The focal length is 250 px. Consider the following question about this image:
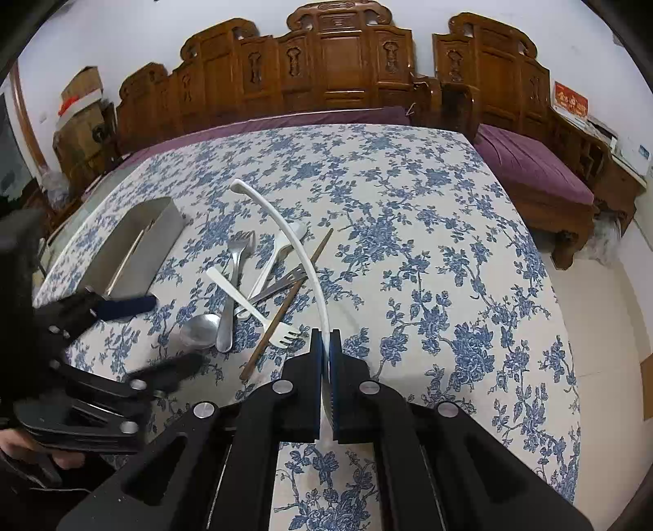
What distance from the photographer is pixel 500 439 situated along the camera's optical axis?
0.143 m

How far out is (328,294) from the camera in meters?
0.260

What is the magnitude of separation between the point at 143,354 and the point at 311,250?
244mm

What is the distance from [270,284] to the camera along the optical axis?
27.7 centimetres

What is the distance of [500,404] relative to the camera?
16.3 cm

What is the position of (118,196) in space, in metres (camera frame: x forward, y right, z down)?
(0.545, -0.632, -0.241)

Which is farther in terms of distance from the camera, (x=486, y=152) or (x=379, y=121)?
(x=379, y=121)

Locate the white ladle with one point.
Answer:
[303, 253]

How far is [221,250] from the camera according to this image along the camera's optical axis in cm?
32.0

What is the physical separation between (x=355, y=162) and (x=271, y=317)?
0.332 meters

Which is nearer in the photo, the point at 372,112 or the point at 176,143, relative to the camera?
the point at 372,112

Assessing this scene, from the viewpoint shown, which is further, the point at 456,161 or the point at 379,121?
the point at 379,121

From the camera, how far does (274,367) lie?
0.707ft

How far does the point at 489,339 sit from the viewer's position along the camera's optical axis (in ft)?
0.670

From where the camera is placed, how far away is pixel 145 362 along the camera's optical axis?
0.734ft

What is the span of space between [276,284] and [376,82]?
1196 mm

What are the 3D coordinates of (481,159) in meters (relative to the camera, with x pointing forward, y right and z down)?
(0.431, 0.344, -0.255)

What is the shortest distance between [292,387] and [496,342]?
21.9cm
